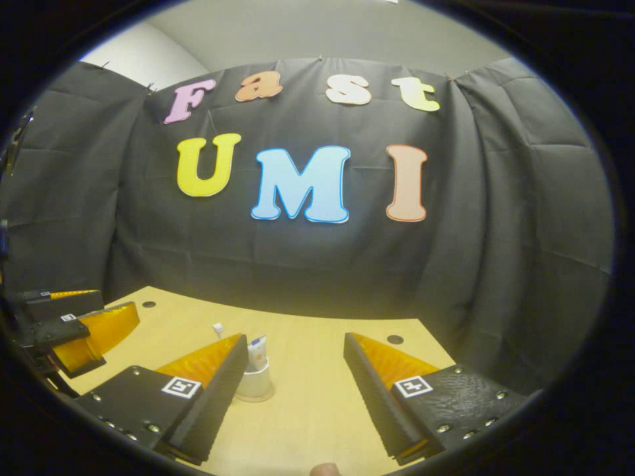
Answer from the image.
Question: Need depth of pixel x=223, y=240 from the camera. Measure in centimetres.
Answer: 80.5 cm.

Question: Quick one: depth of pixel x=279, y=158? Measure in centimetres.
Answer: 76.9 cm.

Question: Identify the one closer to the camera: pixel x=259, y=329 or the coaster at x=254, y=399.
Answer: The coaster at x=254, y=399.

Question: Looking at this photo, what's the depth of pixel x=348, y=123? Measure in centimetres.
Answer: 74.3 cm.

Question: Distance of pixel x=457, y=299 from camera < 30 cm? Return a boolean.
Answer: False

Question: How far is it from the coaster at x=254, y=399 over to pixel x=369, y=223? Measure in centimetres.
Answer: 67.6 cm.

